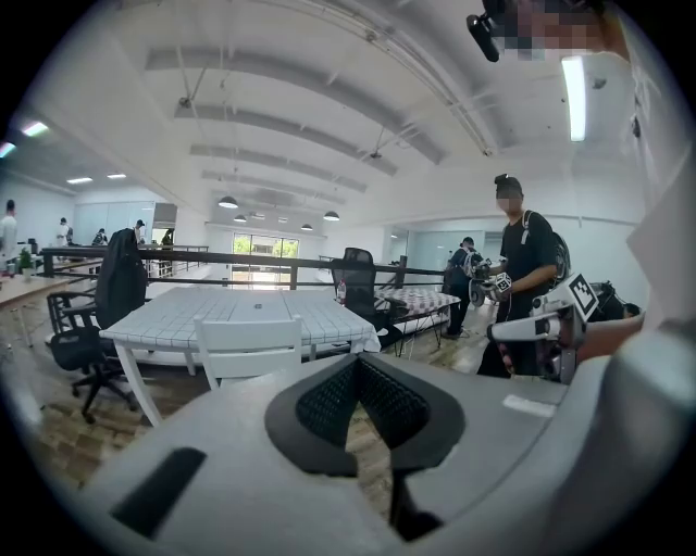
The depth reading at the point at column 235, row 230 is 4.87 meters.
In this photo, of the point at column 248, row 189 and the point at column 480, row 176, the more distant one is the point at column 248, row 189.
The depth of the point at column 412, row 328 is 2.31 meters.
